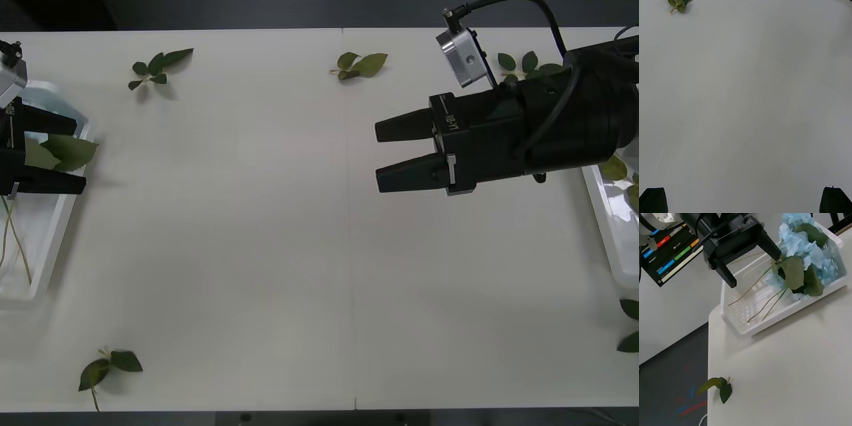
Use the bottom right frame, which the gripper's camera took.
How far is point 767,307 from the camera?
76.7cm

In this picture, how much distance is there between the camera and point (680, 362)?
2540 mm

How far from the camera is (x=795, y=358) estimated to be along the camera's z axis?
542 mm

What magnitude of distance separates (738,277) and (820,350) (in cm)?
44.6

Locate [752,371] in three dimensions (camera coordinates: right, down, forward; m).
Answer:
(0.018, 0.138, 0.595)

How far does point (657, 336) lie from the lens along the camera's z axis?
113.97 inches

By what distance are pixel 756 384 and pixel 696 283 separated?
7.115 ft

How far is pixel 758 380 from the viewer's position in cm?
56.1

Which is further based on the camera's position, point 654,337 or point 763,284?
point 654,337

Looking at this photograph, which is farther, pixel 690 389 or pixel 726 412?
pixel 690 389

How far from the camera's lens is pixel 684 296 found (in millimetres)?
2638

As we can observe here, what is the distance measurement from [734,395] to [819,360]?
0.23m

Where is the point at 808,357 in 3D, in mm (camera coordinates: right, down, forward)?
(143, 87, 524)

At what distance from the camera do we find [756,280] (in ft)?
2.83

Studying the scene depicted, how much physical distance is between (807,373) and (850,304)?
0.21 meters

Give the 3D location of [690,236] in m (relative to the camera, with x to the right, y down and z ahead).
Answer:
(-0.436, -0.657, 1.870)

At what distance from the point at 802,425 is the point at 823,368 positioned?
12.6 cm

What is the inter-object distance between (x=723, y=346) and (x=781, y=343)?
233mm

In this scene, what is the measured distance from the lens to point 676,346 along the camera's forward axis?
2937 mm

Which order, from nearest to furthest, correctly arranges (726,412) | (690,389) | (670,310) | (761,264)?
(726,412) < (761,264) < (690,389) < (670,310)

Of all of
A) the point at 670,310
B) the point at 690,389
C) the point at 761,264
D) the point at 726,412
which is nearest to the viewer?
the point at 726,412

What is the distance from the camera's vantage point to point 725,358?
712mm

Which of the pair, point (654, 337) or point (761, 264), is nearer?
point (761, 264)
